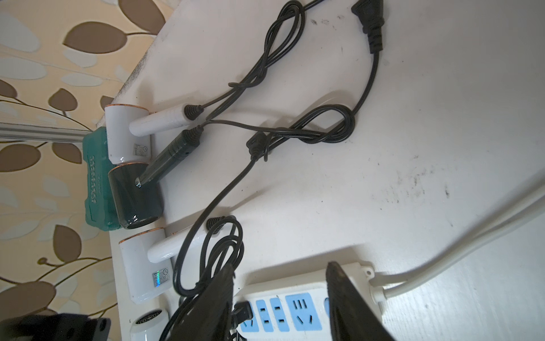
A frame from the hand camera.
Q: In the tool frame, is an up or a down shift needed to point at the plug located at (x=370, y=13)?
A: For pointing at the plug located at (x=370, y=13), the required vertical shift in gripper coordinates is up.
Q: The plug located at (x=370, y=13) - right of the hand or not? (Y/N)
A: Y
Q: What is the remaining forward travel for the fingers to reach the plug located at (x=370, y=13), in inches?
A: 5.9 inches from the fingertips.
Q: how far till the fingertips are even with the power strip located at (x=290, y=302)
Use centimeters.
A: About 6.2 centimeters along the axis.
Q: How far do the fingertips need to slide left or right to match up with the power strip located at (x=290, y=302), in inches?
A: Roughly 0.6 inches to the right for the power strip located at (x=290, y=302).
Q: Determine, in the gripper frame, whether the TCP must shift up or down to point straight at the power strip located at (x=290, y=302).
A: To aim directly at the power strip located at (x=290, y=302), the end effector must shift, in its own frame, down.
